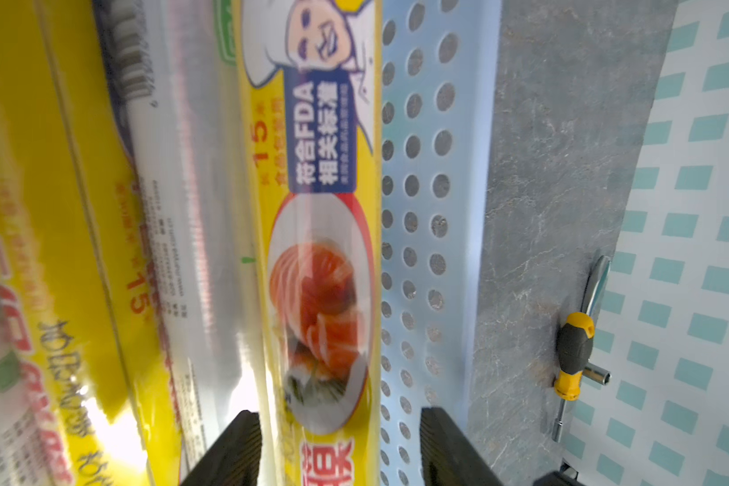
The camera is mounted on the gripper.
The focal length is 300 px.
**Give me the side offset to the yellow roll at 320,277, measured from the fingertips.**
Left by 0.004 metres.

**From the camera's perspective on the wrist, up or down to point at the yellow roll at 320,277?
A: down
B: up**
B

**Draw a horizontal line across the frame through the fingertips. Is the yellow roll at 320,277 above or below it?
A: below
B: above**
B

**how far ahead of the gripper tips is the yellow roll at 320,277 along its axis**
0.011 metres.

